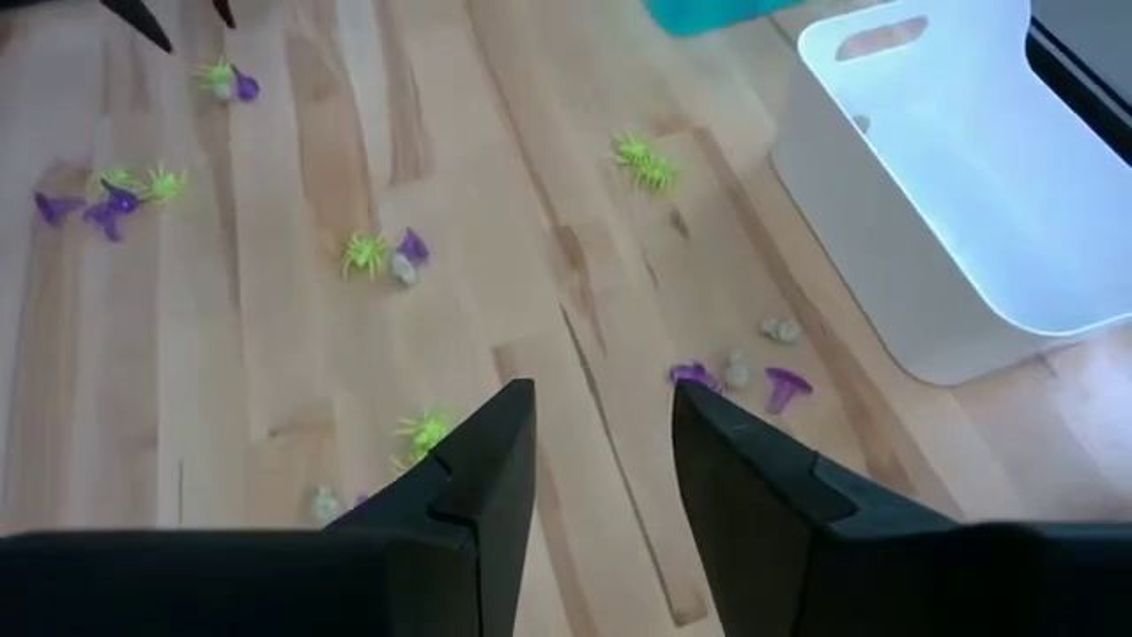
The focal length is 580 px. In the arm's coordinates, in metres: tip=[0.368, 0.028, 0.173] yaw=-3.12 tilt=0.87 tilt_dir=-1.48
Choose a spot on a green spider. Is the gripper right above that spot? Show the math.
Green spider: pixel (367, 255)
Going straight down, the gripper lands at: (617, 541)
Error right in the picture ~ -0.140 m
Error up in the picture ~ 0.157 m
Picture right, in the arm's axes = (cos(yaw), sin(yaw)) = (cos(-3.12), sin(-3.12)) = (-1.000, -0.022)
Picture up, in the arm's axes = (-sin(yaw), cos(yaw)) = (0.022, -1.000)
Move = error right * picture right + error up * picture up = -0.140 * (-1.000, -0.022) + 0.157 * (0.022, -1.000) = (0.143, -0.154) m
Target = tip + move = (0.368, 0.028) + (0.143, -0.154) = (0.511, -0.126) m
Length of the move = sqrt(0.143**2 + (-0.154)**2) = 0.210 m
Lined up (within 0.02 m)? 0.210 >= 0.02, so no
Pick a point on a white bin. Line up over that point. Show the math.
White bin: pixel (964, 204)
Going straight down, the gripper lands at: (617, 541)
Error right in the picture ~ 0.216 m
Error up in the picture ~ 0.187 m
Picture right, in the arm's axes = (cos(yaw), sin(yaw)) = (cos(-3.12), sin(-3.12)) = (-1.000, -0.022)
Picture up, in the arm's axes = (-sin(yaw), cos(yaw)) = (0.022, -1.000)
Move = error right * picture right + error up * picture up = 0.216 * (-1.000, -0.022) + 0.187 * (0.022, -1.000) = (-0.212, -0.192) m
Target = tip + move = (0.368, 0.028) + (-0.212, -0.192) = (0.156, -0.164) m
Length of the move = sqrt((-0.212)**2 + (-0.192)**2) = 0.286 m
Already lined up (within 0.02 m)? 0.286 >= 0.02, so no
